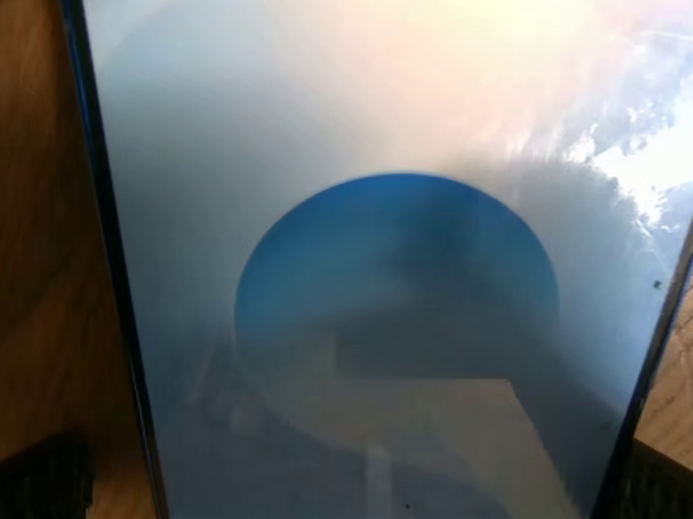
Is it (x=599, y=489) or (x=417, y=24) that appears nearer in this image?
(x=417, y=24)

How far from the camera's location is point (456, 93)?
0.069 metres

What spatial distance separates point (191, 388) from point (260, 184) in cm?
3.6

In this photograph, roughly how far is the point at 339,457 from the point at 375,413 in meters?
0.011

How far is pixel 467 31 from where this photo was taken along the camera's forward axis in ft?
0.216

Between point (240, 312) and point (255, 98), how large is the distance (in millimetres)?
31

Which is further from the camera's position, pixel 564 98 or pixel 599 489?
pixel 599 489

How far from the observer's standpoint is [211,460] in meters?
0.093

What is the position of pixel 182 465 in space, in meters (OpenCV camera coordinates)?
(-0.028, 0.036, 0.094)

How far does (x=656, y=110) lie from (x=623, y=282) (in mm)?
25

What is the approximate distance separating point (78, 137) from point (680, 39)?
0.077m

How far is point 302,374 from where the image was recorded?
0.086m

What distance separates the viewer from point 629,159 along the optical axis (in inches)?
2.89

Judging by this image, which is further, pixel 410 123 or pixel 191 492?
pixel 191 492

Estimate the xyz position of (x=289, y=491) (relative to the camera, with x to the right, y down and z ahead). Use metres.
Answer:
(-0.010, 0.040, 0.094)

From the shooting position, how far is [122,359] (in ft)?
0.286

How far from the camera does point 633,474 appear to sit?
3.22 inches

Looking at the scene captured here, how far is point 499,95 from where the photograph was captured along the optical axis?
0.069m

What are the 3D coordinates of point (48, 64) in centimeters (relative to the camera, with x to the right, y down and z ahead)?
(-3.7, -2.4, 6.8)

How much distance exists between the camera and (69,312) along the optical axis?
0.274 feet

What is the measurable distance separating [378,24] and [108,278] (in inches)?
2.04
